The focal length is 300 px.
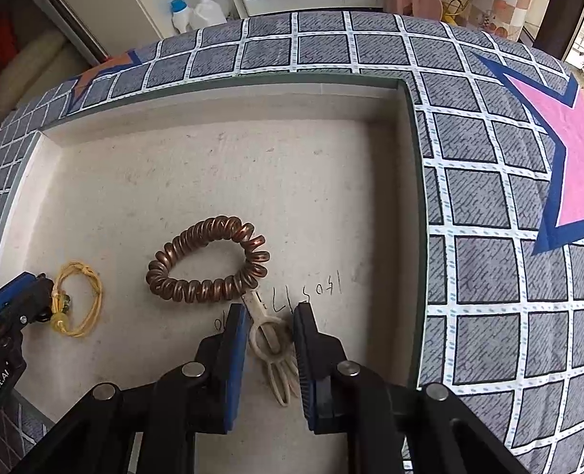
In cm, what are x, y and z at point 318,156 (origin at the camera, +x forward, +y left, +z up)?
(15.6, -1.5, 4.4)

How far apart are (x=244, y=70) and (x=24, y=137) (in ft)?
1.00

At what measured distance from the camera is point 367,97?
0.14m

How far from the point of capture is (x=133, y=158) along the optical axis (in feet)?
0.59

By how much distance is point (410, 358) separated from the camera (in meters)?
0.09

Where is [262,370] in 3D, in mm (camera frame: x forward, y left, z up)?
(126, 13, -61)

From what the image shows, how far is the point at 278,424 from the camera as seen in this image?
0.12m

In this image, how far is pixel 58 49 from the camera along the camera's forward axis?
711 millimetres

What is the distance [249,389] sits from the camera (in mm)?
124

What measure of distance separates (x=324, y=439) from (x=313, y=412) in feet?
0.23

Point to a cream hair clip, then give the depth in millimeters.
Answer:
(271,349), 125 millimeters

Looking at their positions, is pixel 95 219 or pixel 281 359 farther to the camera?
pixel 95 219

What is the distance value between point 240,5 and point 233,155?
126.8 cm

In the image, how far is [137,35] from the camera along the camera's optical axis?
0.78m

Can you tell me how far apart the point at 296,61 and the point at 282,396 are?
0.21 meters

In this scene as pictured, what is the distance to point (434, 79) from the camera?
165mm

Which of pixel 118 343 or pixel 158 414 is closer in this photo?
pixel 158 414

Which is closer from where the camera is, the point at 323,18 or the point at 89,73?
the point at 323,18

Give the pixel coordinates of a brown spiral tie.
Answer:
(209, 266)
